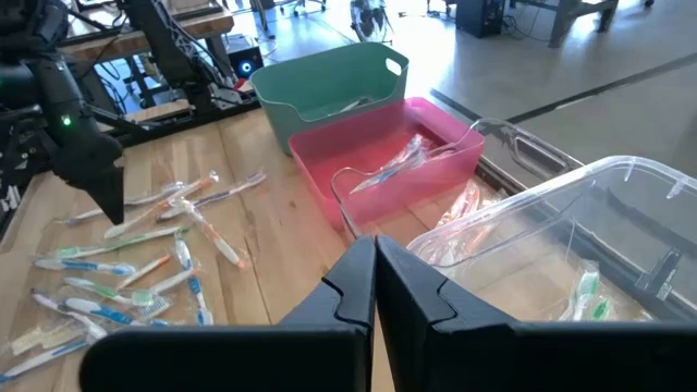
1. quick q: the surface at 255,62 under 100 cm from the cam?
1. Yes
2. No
2
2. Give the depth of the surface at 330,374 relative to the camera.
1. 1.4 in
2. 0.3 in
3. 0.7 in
1
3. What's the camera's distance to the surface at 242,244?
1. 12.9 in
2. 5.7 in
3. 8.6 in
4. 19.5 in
4
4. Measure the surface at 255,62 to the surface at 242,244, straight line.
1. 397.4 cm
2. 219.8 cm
2
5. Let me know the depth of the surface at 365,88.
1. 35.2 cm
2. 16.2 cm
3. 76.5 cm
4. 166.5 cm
3
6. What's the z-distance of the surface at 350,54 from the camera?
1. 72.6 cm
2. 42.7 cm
1
